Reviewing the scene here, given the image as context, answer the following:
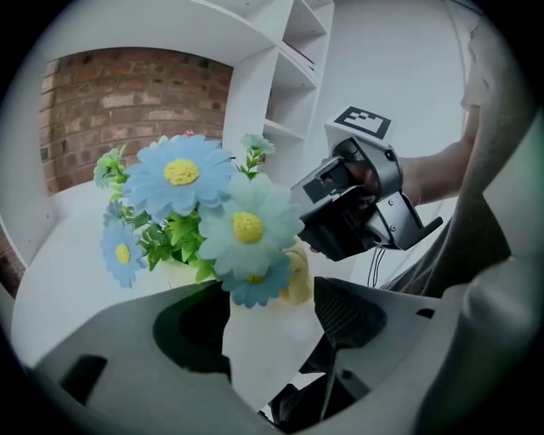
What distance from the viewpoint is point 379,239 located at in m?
0.097

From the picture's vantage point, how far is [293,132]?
44.6 centimetres

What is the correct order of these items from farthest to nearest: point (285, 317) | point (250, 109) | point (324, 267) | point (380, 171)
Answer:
point (250, 109), point (324, 267), point (285, 317), point (380, 171)

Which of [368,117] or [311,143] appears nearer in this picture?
[368,117]

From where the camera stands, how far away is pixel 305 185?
10.9cm

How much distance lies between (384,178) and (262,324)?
19.1cm

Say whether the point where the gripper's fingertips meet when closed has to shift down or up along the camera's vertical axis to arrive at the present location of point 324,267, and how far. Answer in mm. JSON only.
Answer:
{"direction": "down", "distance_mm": 43}

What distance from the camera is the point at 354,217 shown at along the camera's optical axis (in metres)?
0.131

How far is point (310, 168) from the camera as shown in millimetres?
550

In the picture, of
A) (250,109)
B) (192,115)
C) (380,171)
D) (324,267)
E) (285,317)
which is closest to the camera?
(380,171)

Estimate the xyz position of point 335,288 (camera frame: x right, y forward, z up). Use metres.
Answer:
(0.037, 0.066, -0.043)

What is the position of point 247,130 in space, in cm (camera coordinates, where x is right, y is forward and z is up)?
(-8.2, 37.1, 28.2)

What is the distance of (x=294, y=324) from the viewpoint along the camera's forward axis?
129mm

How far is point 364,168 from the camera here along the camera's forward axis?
98mm

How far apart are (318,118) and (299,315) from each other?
0.667 meters

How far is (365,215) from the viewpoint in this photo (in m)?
0.117

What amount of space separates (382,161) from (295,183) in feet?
1.829

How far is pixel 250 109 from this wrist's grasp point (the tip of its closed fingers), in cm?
46.6

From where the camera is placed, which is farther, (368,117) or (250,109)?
(250,109)

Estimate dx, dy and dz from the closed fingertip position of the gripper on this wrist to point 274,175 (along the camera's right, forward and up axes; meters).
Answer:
(-0.001, 0.583, 0.280)

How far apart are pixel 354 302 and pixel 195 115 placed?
68.6cm

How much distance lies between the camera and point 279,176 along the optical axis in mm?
673

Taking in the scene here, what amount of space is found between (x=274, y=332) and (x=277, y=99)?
852mm

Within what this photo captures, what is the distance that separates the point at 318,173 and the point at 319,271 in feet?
0.580

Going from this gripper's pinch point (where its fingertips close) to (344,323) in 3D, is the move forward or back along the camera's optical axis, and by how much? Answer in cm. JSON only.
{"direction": "back", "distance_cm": 5.9}

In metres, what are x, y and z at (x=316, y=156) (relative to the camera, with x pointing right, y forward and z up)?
(0.192, 0.520, 0.263)

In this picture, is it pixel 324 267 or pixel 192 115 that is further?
pixel 192 115
